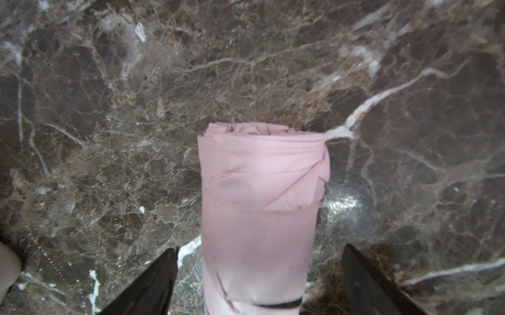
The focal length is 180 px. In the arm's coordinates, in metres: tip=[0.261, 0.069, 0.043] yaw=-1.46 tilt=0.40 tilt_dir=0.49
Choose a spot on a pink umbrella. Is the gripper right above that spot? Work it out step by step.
Pink umbrella: at (256, 258)
Where the gripper would land: (260, 260)
Gap right in the picture ≈ -0.001 m
Gap up in the picture ≈ 0.007 m
Picture right, in the arm's axes = (cos(yaw), sin(yaw)) = (cos(-1.46), sin(-1.46)) = (0.111, -0.994)
Picture up, in the arm's axes = (-sin(yaw), cos(yaw)) = (0.994, 0.111)
Move = gap right × picture right + gap up × picture up = -0.001 × (0.111, -0.994) + 0.007 × (0.994, 0.111) = (0.007, 0.002) m
Goal = tip + move = (0.261, 0.069) + (0.007, 0.002) = (0.268, 0.071) m
Distance to move = √(0.007² + 0.002²) = 0.007 m
Lined up (within 0.02 m)? 0.007 < 0.02, so yes
